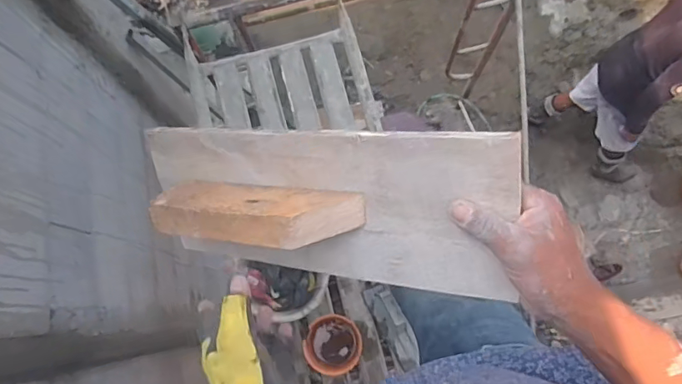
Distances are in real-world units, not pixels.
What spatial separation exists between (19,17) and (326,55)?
30.57 inches

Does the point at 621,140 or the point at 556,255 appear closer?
the point at 556,255

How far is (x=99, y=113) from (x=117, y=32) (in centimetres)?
34.9

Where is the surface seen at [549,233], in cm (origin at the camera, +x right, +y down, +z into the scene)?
(16.1, 3.2, 38.3)

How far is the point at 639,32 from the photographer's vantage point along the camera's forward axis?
2049mm

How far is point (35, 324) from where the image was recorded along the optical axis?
995 mm

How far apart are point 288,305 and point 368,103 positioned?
618 millimetres

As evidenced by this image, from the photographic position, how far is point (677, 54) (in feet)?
6.46

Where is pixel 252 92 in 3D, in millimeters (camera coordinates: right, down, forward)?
(-264, -297, 1472)

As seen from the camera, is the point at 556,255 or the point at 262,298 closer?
the point at 556,255

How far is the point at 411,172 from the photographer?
1.340 ft

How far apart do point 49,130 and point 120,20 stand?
0.65m

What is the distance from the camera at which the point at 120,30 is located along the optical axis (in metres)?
1.63

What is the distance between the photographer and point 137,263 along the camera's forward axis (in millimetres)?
1493

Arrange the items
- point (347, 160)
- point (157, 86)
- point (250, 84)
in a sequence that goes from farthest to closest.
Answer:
point (157, 86)
point (250, 84)
point (347, 160)

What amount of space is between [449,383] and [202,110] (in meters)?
1.18

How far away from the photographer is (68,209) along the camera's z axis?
3.794 ft

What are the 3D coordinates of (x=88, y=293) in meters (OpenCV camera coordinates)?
(-0.614, 0.247, 1.204)

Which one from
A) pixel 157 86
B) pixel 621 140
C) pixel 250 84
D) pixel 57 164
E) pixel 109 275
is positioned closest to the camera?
pixel 57 164

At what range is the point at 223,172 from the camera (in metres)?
0.52

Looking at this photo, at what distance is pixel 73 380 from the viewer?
3.697 feet

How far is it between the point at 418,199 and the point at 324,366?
934 millimetres

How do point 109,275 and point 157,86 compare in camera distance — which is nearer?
point 109,275
